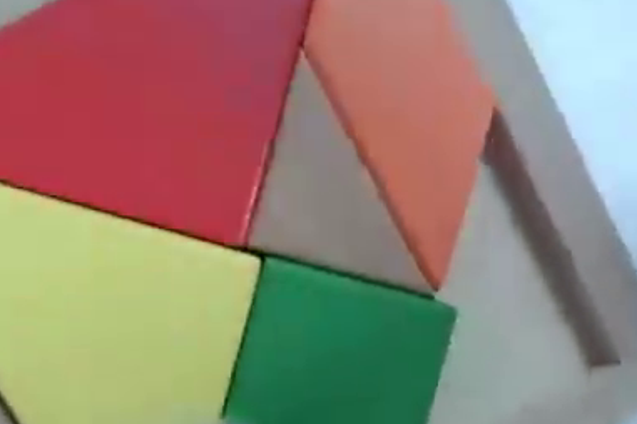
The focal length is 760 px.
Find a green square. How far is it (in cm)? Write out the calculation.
Pixel: (336, 378)
Opposite edges: (239, 354), (431, 407)
Size in pixels = sqrt((431 - 239)**2 + (407 - 354)**2) = 199 px
Real size ~ 3.3 cm
Depth = focal length * real size / size in pixels = 760 * 3.3 / 199 = 12.6 cm
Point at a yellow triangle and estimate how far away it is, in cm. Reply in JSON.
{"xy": [79, 309], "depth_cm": 12.0}
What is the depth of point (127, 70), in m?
0.117
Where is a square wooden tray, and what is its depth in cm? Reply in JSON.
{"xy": [592, 261], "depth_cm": 12.9}
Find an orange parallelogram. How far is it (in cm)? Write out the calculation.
Pixel: (403, 75)
Opposite edges: (344, 126), (474, 65)
Size in pixels = sqrt((474 - 344)**2 + (126 - 65)**2) = 144 px
Real size ~ 2.3 cm
Depth = focal length * real size / size in pixels = 760 * 2.3 / 144 = 12.1 cm
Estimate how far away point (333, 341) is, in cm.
12.4
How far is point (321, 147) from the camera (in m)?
0.123
